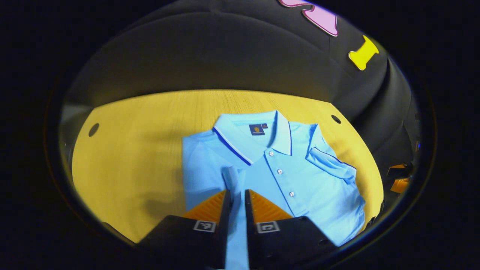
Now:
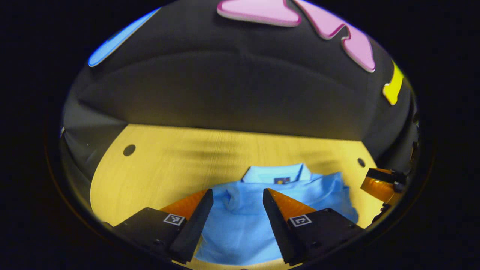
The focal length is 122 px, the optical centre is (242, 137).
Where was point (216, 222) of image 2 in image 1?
[195, 184]
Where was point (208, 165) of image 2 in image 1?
[176, 122]
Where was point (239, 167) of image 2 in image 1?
[209, 119]
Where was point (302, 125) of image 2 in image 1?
[269, 77]
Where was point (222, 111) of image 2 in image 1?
[187, 65]
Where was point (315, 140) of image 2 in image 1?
[284, 96]
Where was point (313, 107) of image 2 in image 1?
[279, 57]
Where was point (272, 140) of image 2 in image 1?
[240, 95]
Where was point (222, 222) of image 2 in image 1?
[202, 184]
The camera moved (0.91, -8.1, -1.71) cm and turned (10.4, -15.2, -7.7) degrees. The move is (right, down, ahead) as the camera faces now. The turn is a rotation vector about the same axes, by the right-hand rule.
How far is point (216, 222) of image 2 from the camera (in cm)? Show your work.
Match in image 1: (195, 184)
Lens distortion: too large to triangulate
Depth by eye ≈ 16.7 cm
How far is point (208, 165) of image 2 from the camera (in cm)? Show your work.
Match in image 1: (176, 122)
Lens distortion: too large to triangulate
Depth by eye ≈ 27.2 cm
